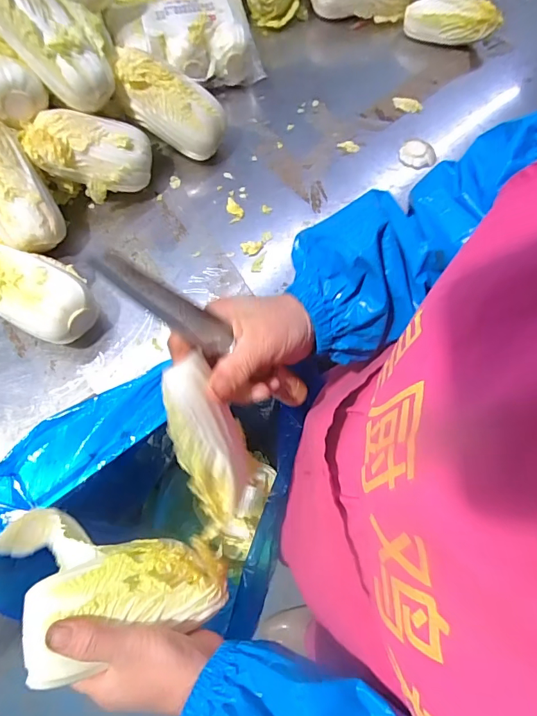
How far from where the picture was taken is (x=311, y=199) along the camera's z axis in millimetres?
582

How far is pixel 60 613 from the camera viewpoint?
0.924ft

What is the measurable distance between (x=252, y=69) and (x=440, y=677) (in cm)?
70.2

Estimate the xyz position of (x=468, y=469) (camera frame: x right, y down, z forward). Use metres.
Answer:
(0.071, 0.040, 0.155)

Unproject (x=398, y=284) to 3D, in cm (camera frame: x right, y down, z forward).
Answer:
(9.5, -5.4, 32.5)

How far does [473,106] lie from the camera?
64.6cm

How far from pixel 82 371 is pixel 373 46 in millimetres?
656

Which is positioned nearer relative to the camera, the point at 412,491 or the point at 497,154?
the point at 412,491

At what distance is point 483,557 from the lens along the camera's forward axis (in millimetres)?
146

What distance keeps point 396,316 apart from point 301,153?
1.231ft

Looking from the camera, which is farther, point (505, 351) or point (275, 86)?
point (275, 86)

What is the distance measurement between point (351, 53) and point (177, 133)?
13.65 inches

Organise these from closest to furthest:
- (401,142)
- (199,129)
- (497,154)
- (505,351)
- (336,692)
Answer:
(505,351) → (336,692) → (497,154) → (199,129) → (401,142)

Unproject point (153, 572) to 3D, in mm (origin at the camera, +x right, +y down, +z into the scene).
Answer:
(-89, 164, 321)

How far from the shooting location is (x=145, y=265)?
534 mm

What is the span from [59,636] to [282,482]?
24.2 cm

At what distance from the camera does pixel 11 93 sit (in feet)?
1.507

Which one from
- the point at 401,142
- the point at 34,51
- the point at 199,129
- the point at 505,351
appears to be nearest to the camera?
the point at 505,351

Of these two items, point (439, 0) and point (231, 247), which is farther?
point (439, 0)

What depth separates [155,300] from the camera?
1.718 feet

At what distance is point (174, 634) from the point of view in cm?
30.0

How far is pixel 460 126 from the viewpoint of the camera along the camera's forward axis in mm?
647
